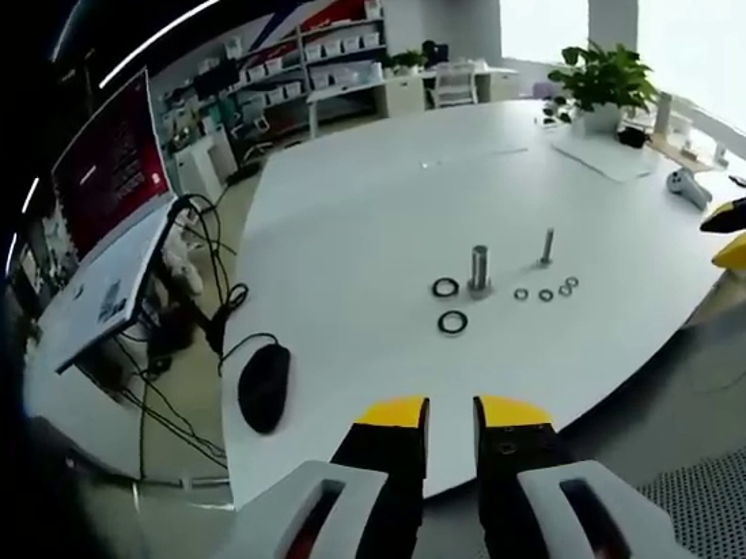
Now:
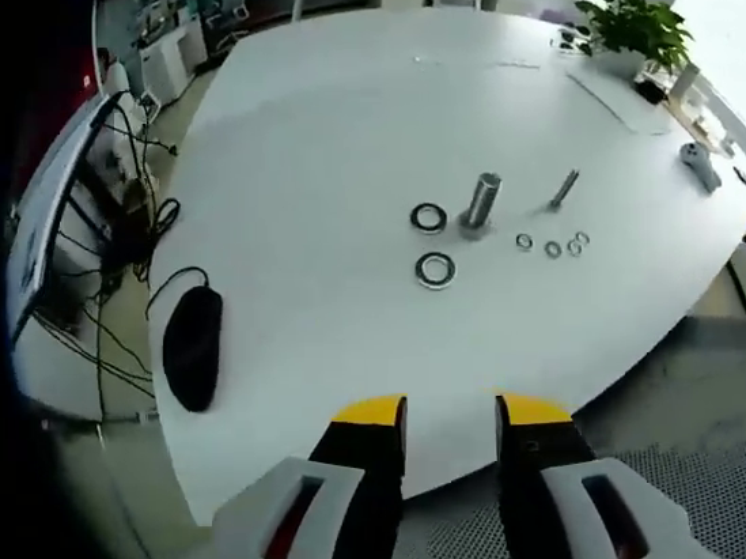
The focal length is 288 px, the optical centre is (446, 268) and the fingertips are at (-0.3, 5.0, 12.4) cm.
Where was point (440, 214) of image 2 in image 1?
[454, 284]
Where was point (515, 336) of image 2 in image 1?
[520, 364]
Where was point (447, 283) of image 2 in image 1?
[462, 331]
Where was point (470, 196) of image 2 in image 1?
[471, 266]
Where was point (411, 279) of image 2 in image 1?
[434, 332]
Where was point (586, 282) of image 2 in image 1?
[578, 315]
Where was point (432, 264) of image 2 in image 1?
[450, 319]
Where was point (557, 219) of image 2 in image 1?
[548, 271]
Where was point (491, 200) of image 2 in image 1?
[484, 265]
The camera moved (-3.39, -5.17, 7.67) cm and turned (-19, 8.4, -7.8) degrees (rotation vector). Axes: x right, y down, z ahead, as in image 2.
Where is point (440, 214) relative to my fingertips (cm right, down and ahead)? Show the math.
Match in image 1: (454, 284)
Lens distortion: small
Corrected for the turn = (454, 284) rotated by (19, -8.4, 7.8) degrees = (415, 184)
Disparity in y = 184 - 214 = -30 px
Pixels from centre = 184 - 268 = -84 px
Depth = (focal length * move down - pixels from centre * move ahead) / disparity = (288 * (-5.17) - (-84) * 7.67) / (-30) = (-1488.96 - (-644.28)) / (-30) = -844.68 / (-30) = 28.2 cm
Right of the camera = (x - centre x) * depth / focal length = (440 - 446) * 28.2 / 288 = -0.6 cm
Down from the camera = (y - centre y) * depth / focal length = (214 - 268) * 28.2 / 288 = -5.3 cm
Offset = (right, down, depth) - fingertips = (-0.6, -5.3, 28.2) - (-0.3, 5.0, 12.4) = (-0.3, -10.3, 15.8) cm
If I closed now, would that point be between the fingertips? no
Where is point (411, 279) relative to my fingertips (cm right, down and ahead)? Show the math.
Match in image 1: (434, 332)
Lens distortion: small
Corrected for the turn = (434, 332) rotated by (19, -8.4, 7.8) degrees = (389, 231)
Disparity in y = 231 - 279 = -48 px
Pixels from centre = 231 - 268 = -37 px
Depth = (focal length * move down - pixels from centre * move ahead) / disparity = (288 * (-5.17) - (-37) * 7.67) / (-48) = (-1488.96 - (-283.79)) / (-48) = -1205.17 / (-48) = 25.1 cm
Right of the camera = (x - centre x) * depth / focal length = (411 - 446) * 25.1 / 288 = -3.1 cm
Down from the camera = (y - centre y) * depth / focal length = (279 - 268) * 25.1 / 288 = 1.0 cm
Offset = (right, down, depth) - fingertips = (-3.1, 1.0, 25.1) - (-0.3, 5.0, 12.4) = (-2.8, -4.0, 12.7) cm
If I closed now, would that point be between the fingertips? no
